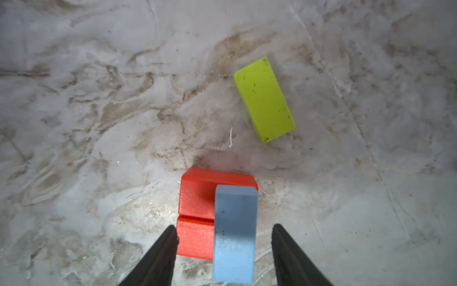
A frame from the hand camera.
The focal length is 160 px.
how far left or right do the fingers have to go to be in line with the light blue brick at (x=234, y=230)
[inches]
0.3 inches right
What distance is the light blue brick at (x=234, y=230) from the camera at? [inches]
around 4.3 inches
